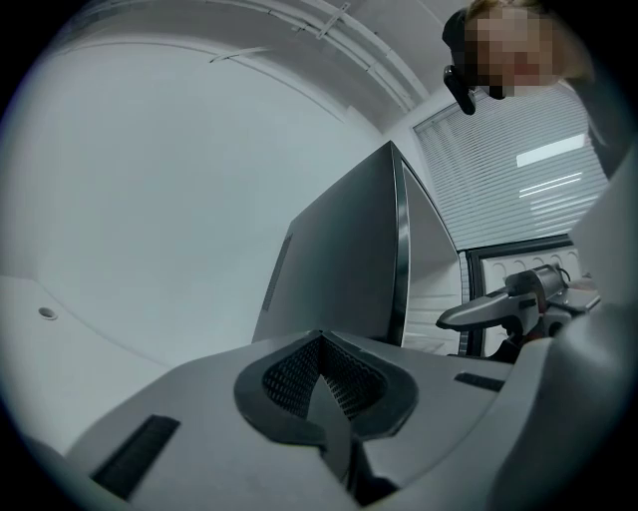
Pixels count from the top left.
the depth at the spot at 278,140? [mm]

About 500 mm

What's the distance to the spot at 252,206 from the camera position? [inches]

About 16.0 in

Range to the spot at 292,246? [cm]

About 33.3 cm

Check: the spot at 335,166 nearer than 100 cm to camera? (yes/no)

Yes

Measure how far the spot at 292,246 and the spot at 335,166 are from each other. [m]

About 0.515 m

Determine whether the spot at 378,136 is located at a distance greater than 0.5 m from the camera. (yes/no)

Yes

